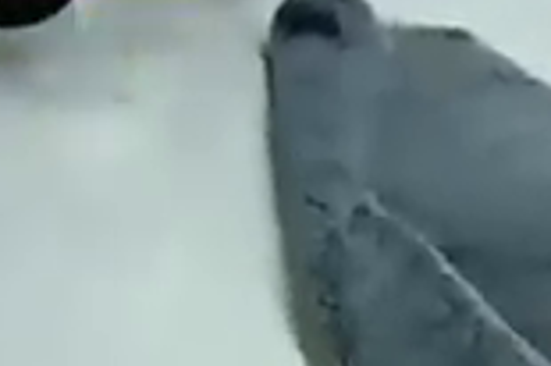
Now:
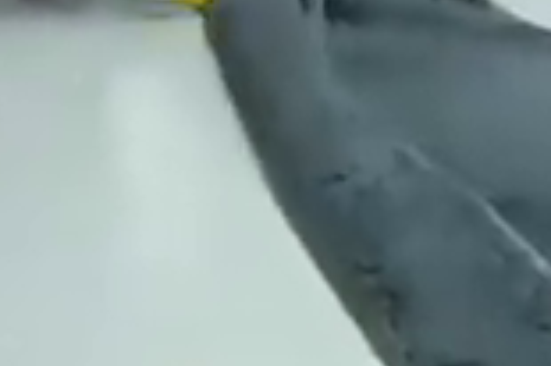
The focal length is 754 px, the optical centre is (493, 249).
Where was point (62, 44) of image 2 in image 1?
[36, 77]
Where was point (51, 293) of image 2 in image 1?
[21, 342]
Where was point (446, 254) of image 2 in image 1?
[390, 301]
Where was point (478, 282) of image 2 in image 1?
[419, 329]
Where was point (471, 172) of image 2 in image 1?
[417, 217]
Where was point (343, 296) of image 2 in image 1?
[292, 344]
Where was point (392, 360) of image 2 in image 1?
out of view
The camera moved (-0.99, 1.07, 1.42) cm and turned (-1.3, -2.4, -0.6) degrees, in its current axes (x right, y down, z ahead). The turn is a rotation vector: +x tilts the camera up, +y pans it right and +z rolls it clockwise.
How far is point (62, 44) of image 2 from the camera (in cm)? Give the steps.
In image 1: (36, 77)
Lens distortion: too large to triangulate
Estimated depth ~ 39.3 cm
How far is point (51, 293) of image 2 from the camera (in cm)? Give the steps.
In image 1: (21, 342)
Lens distortion: too large to triangulate
Estimated depth ~ 20.4 cm
